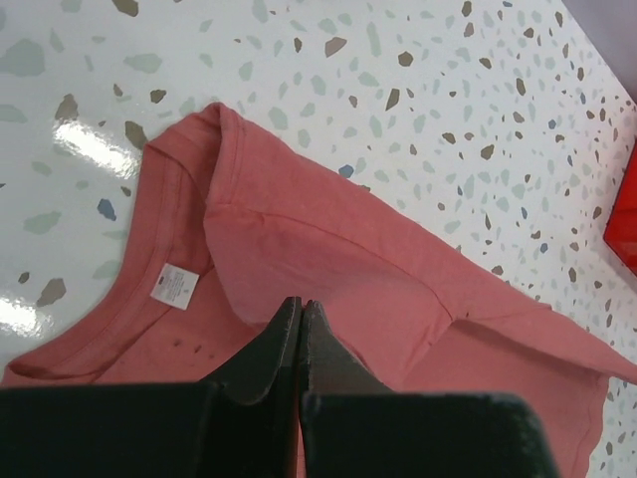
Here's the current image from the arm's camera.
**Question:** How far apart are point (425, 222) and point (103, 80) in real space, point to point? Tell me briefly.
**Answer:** The vector from point (425, 222) to point (103, 80) has a length of 29.8 centimetres.

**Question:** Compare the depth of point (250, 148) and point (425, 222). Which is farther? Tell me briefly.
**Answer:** Of point (250, 148) and point (425, 222), the one with the larger depth is point (425, 222).

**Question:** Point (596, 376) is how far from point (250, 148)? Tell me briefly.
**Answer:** In the real scene, point (250, 148) and point (596, 376) are separated by 54.8 centimetres, point to point.

